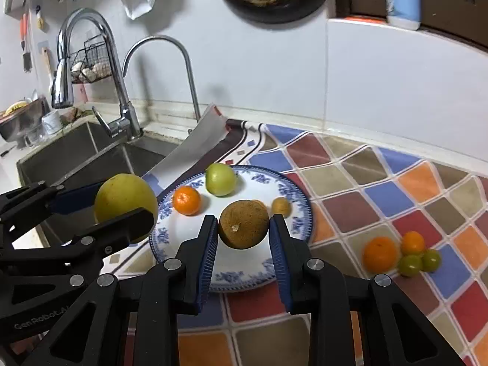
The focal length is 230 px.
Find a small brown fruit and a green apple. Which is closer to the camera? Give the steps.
Small brown fruit: at (244, 223), depth ≈ 11.3 cm
Green apple: at (220, 179), depth ≈ 32.2 cm
Comparison: 11.3 < 32.2
Answer: small brown fruit
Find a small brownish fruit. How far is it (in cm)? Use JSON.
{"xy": [281, 206], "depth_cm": 28.9}
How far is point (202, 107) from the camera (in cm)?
54.4
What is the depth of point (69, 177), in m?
0.471
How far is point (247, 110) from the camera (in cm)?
48.5
